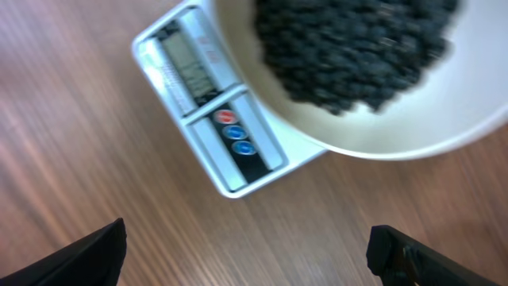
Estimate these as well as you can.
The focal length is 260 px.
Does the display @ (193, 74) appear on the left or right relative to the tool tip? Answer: left
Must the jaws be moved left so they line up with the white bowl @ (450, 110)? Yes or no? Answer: no
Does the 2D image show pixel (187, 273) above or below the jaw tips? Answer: below
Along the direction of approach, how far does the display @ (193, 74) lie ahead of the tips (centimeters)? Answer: 13.2 centimeters
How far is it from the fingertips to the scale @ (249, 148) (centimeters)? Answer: 11.4 centimeters
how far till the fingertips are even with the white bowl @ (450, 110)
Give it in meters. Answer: 0.062 meters
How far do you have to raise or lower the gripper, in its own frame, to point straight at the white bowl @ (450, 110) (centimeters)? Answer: up: 2.9 centimeters
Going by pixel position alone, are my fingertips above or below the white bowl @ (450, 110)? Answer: below
